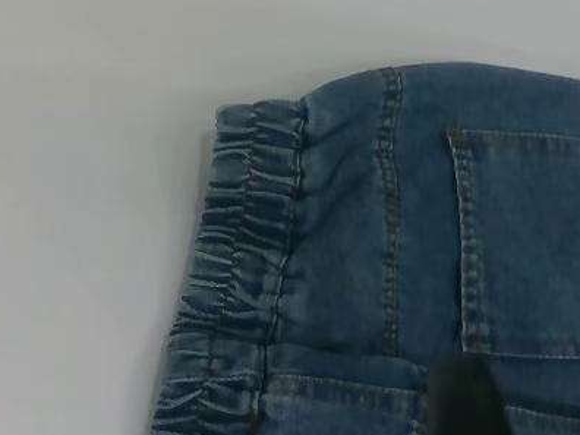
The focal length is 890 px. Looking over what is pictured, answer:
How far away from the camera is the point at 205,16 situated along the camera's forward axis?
0.467 m

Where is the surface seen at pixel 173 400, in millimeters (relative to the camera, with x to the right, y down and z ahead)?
(-47, 74, 362)

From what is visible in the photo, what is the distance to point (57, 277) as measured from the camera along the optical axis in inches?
15.24

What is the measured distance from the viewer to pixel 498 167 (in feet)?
1.510

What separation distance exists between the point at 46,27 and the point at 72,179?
3.26 inches

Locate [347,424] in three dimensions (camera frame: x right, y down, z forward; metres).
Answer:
(0.023, 0.084, 0.363)

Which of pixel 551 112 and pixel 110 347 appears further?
pixel 551 112

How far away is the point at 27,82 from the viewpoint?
0.423 metres

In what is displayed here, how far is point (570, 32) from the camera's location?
0.534 metres

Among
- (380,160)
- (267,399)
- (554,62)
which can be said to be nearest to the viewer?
(267,399)

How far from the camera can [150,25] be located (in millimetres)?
455

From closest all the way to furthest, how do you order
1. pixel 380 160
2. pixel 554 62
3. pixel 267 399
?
pixel 267 399 → pixel 380 160 → pixel 554 62

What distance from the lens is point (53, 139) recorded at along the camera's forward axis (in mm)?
414

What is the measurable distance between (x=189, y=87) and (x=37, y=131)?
0.251 ft

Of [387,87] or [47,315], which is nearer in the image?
[47,315]

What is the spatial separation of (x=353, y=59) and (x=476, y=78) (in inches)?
2.60

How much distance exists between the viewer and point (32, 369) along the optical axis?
14.50 inches

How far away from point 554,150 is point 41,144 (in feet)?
0.855

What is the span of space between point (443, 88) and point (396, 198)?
71 millimetres

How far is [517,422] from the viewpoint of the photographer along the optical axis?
0.392 metres

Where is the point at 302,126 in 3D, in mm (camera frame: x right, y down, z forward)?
(6, -42, 416)

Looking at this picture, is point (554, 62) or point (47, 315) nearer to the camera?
point (47, 315)

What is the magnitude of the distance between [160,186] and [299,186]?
6.5 centimetres
